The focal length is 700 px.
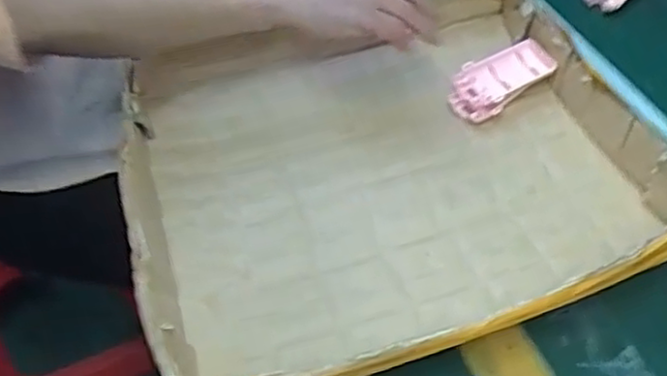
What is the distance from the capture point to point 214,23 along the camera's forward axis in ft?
1.98

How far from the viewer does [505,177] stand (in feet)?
2.00

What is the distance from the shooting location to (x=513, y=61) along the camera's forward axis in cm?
67.8

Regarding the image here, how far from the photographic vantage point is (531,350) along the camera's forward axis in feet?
1.60

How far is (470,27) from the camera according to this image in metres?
0.75

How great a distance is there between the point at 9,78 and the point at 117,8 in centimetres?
31.8

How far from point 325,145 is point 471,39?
21.7 centimetres

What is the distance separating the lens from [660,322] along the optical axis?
498mm

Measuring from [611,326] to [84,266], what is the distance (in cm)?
76.7

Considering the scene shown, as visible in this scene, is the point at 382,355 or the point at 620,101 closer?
the point at 382,355

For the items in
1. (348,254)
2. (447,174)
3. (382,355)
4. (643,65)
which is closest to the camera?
(382,355)

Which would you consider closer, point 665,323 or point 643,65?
point 665,323

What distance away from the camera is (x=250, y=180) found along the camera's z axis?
630 mm

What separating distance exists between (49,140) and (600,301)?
2.177ft

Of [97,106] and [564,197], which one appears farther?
[97,106]

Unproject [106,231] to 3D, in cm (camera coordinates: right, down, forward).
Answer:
(-31.5, 6.0, 99.8)

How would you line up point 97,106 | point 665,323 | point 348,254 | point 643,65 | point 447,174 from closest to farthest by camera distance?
point 665,323 < point 348,254 < point 447,174 < point 643,65 < point 97,106

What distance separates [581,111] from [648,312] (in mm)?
206

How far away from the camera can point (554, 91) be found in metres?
0.66

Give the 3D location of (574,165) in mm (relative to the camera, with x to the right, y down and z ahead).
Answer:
(221, -21, 625)

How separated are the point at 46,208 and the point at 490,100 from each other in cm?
63.1

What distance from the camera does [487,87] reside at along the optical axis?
66.7 cm

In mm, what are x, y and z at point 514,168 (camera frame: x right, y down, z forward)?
(163, -18, 616)
